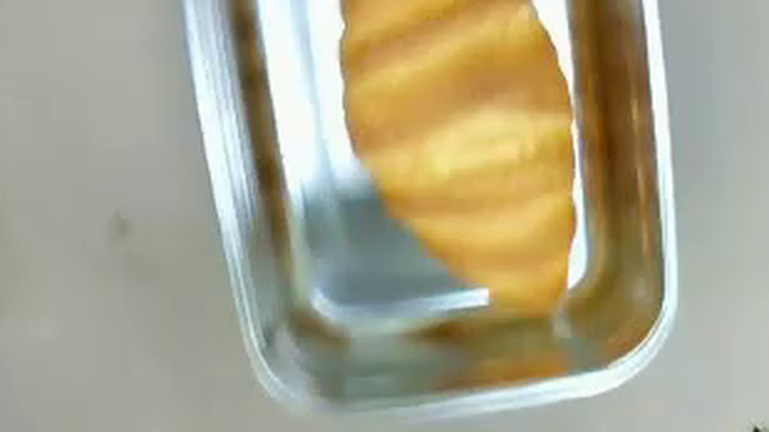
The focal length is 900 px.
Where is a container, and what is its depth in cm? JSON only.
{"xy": [355, 324], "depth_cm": 30.5}
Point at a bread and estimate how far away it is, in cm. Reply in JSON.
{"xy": [455, 93], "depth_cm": 25.0}
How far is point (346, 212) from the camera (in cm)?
30.3
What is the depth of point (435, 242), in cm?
27.7
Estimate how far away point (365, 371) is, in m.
0.28
